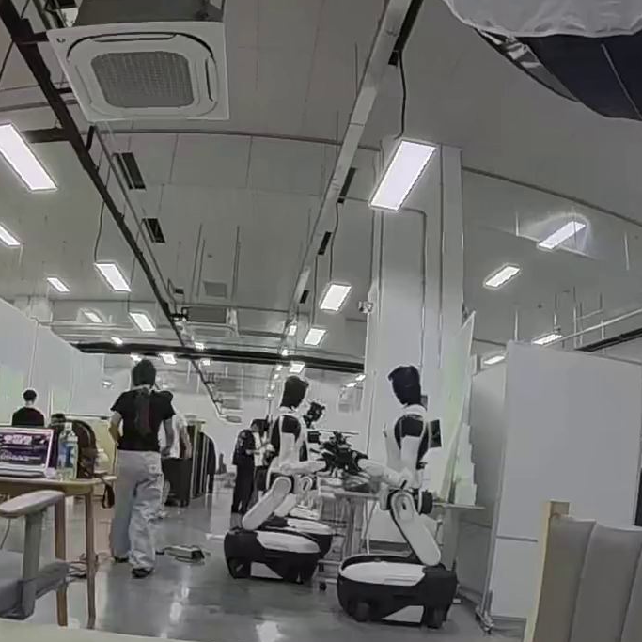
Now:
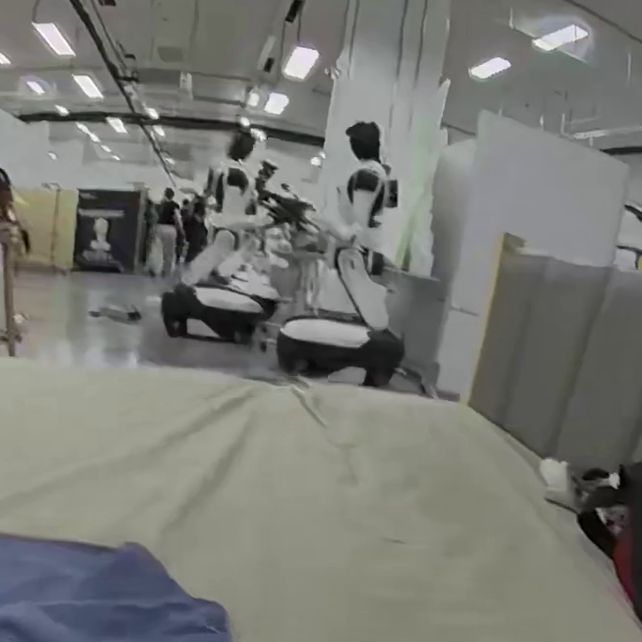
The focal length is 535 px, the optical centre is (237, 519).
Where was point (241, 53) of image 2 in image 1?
[279, 286]
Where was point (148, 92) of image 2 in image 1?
[197, 328]
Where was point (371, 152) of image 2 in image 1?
[414, 396]
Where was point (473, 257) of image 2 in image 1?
[513, 483]
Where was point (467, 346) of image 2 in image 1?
[518, 580]
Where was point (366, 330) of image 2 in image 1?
[420, 567]
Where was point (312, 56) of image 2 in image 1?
[345, 290]
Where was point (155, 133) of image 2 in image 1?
[203, 365]
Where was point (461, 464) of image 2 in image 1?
out of view
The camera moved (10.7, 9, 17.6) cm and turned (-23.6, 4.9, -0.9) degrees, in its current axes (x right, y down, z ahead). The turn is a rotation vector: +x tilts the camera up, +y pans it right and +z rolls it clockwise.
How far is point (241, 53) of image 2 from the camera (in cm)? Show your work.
Same point in image 1: (279, 286)
Lens distortion: too large to triangulate
Estimated depth ≈ 549.9 cm
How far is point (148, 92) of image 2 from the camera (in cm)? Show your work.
Same point in image 1: (197, 328)
Lens distortion: too large to triangulate
Estimated depth ≈ 595.5 cm
